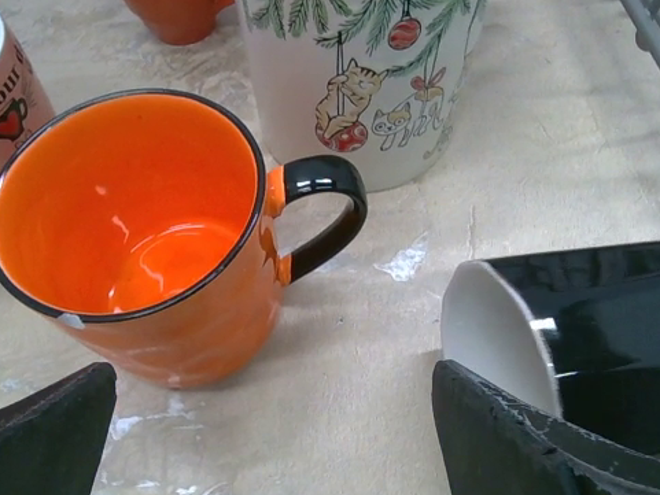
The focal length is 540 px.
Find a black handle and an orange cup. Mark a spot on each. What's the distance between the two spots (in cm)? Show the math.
Black handle: pixel (312, 176), depth ≈ 17.8 cm
Orange cup: pixel (128, 218), depth ≈ 23.0 cm
Difference in the image plane ≈ 7.9 cm
Depth difference = 23.0 − 17.8 = 5.2 cm
Total distance = √(difference in the image plane² + depth difference²) = √(7.9² + 5.2²) = 9.5 cm
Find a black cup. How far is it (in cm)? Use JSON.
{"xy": [611, 337], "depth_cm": 13.5}
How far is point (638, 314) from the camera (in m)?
0.137
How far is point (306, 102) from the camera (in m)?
0.213
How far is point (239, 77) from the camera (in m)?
0.303
